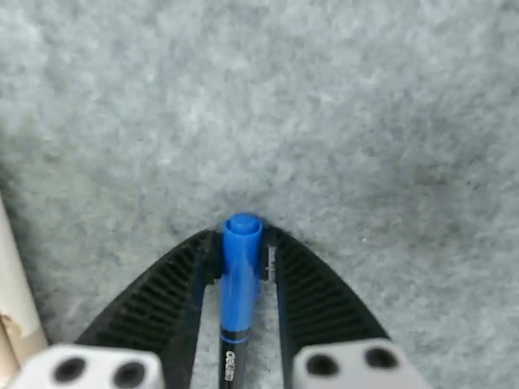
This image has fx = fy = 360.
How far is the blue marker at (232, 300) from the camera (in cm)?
11.6
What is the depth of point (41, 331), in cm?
13.6
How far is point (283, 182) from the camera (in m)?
0.105
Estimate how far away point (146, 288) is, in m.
0.099
